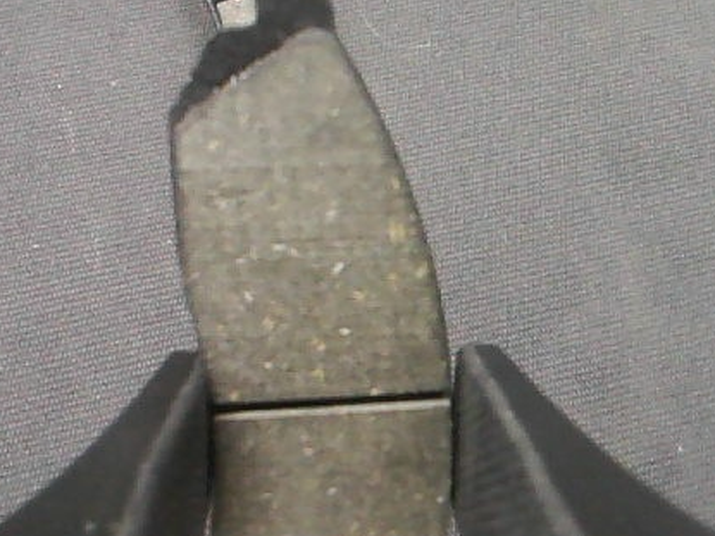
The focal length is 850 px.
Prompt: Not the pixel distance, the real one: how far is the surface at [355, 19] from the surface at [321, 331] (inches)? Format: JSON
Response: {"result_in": 10.1}

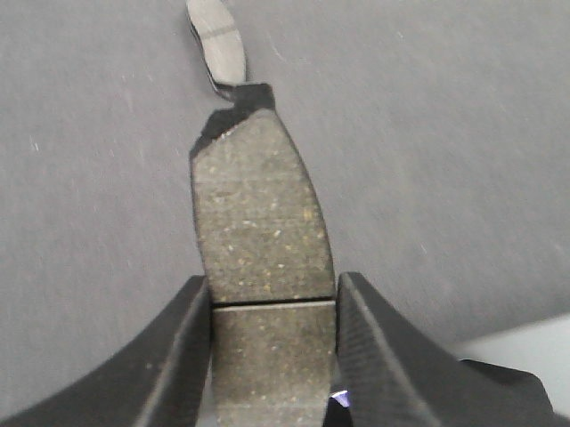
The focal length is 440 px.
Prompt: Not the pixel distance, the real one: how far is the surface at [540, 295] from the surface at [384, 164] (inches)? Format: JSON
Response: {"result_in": 5.8}

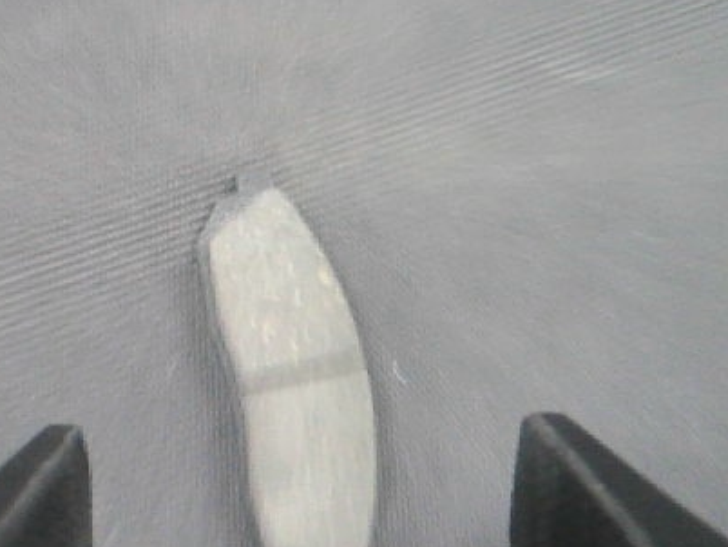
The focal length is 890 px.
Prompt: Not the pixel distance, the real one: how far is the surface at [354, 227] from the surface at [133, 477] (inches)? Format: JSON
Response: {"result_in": 3.6}

